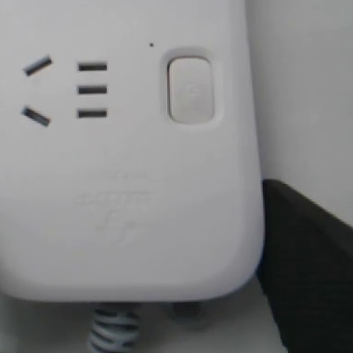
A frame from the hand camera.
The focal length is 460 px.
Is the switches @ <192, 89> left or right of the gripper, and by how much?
Right: 0.017m
